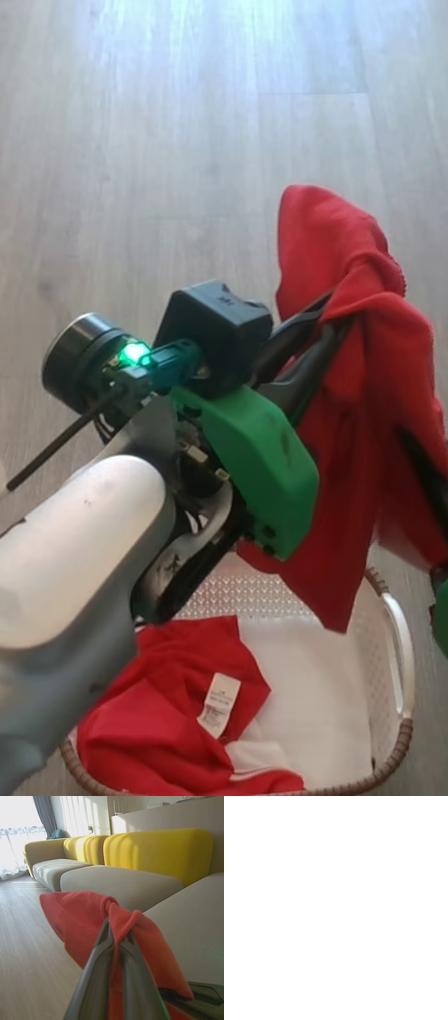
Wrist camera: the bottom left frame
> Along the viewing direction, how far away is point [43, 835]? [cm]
337.8 cm, roughly.
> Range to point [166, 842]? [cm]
Roughly 116.1 cm.
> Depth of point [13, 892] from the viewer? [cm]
Approximately 237.5 cm.
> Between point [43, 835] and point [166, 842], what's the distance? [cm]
I'd say 316.3 cm.
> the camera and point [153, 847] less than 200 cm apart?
yes
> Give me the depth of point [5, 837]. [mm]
Its depth is about 3034 mm.
